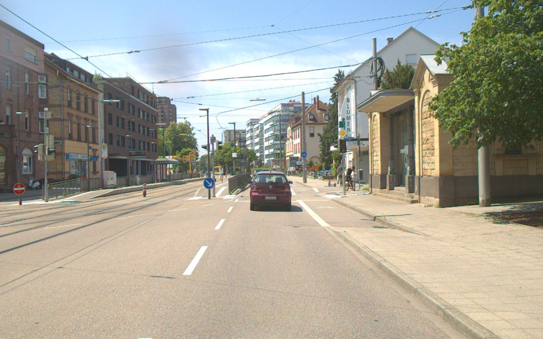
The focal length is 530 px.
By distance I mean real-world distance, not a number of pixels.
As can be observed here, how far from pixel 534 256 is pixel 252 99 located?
49.2m

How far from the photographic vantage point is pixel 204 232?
41.4ft

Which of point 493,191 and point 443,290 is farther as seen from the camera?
point 493,191

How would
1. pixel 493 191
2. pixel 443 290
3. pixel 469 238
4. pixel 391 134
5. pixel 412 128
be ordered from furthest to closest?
1. pixel 391 134
2. pixel 412 128
3. pixel 493 191
4. pixel 469 238
5. pixel 443 290

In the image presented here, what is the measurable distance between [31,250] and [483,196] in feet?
45.9

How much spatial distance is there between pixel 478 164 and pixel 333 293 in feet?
45.9

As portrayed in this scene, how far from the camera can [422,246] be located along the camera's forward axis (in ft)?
32.8

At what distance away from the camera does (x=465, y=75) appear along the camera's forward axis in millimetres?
14011

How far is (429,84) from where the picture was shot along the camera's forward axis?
788 inches

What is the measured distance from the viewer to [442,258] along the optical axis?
28.0 ft

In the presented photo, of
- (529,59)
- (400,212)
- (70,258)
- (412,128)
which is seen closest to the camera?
(70,258)

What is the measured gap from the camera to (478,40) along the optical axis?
1371cm

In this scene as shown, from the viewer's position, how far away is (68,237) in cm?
1257

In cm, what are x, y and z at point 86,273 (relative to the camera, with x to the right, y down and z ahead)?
(-278, 149, 800)

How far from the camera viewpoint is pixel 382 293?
654cm

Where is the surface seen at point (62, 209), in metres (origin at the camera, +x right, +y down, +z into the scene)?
(-9.17, 1.66, 23.37)

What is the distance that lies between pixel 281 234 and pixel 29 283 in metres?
6.13

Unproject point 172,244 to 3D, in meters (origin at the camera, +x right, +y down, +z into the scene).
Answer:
(-1.99, 1.44, 10.76)

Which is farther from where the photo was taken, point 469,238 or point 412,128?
point 412,128

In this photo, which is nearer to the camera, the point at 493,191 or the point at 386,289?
the point at 386,289

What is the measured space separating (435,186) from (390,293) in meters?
13.7

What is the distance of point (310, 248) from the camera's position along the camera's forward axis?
10.1 metres

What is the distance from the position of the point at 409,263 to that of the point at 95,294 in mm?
4549
